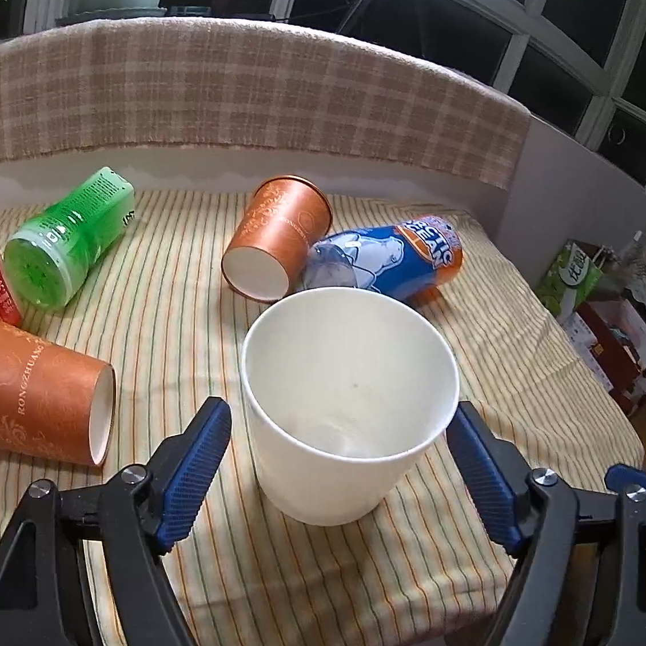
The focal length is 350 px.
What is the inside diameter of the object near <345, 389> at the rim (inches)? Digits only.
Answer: 2.8
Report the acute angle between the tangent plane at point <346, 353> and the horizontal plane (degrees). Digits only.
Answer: 74
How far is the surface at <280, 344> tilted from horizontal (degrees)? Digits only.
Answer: 73
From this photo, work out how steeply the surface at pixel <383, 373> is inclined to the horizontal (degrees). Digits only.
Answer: 80
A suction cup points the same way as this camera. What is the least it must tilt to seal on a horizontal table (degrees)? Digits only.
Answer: 45
